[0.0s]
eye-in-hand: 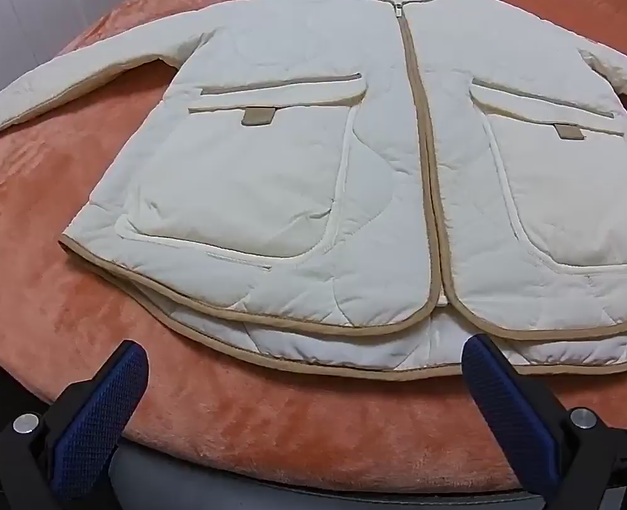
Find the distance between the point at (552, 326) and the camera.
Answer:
The point at (552, 326) sits about 7.0 inches away.
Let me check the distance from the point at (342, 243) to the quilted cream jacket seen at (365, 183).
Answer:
Roughly 2.1 inches.
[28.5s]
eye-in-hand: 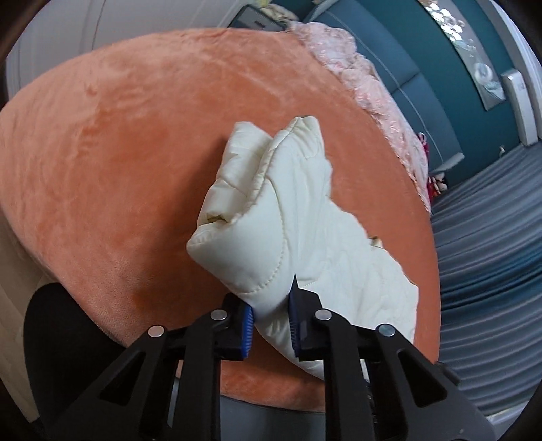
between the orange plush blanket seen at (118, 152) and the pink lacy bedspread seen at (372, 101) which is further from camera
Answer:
It's the pink lacy bedspread.
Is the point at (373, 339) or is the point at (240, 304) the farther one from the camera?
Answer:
The point at (240, 304) is deeper.
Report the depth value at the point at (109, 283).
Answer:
The depth is 5.5 inches.
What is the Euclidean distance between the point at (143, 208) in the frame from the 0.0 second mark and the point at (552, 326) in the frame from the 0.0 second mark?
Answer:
They're about 10.7 inches apart.
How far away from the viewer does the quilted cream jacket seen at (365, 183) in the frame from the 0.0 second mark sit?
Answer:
The quilted cream jacket seen at (365, 183) in the frame from the 0.0 second mark sits about 9.9 inches away.
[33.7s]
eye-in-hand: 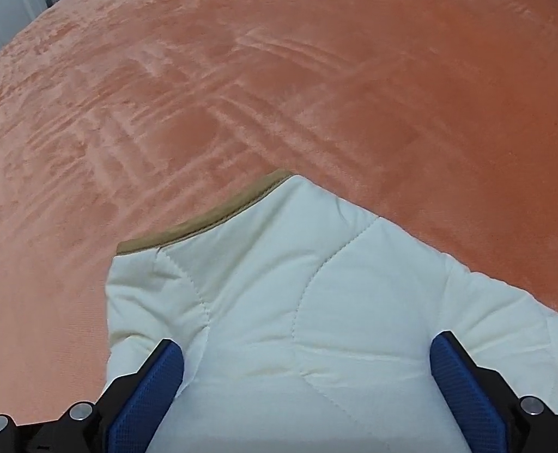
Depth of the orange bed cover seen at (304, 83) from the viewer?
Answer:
It's roughly 9.8 inches from the lens.
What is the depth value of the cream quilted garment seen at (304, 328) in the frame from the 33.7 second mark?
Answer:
Estimated at 4.9 inches.
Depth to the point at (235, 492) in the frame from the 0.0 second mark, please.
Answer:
Approximately 7.4 inches.
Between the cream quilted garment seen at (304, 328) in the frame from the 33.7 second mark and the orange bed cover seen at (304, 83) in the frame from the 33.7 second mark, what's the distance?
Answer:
roughly 7.8 inches
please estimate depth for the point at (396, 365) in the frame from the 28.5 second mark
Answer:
The camera is 1.8 inches from the point at (396, 365) in the frame from the 28.5 second mark.
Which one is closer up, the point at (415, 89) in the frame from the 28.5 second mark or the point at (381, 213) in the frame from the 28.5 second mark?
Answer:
The closer one is the point at (381, 213) in the frame from the 28.5 second mark.
